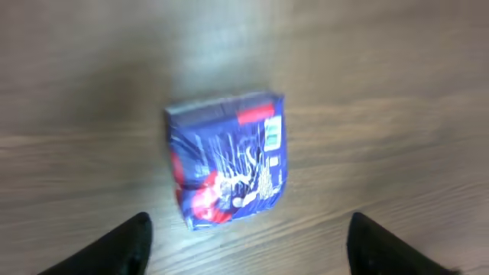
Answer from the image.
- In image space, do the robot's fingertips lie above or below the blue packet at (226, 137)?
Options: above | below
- below
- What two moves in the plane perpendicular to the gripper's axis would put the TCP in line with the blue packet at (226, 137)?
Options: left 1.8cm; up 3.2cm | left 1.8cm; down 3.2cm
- left 1.8cm; down 3.2cm
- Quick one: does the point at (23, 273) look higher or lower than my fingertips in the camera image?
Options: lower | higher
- lower
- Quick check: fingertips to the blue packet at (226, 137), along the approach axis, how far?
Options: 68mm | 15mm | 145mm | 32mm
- 145mm
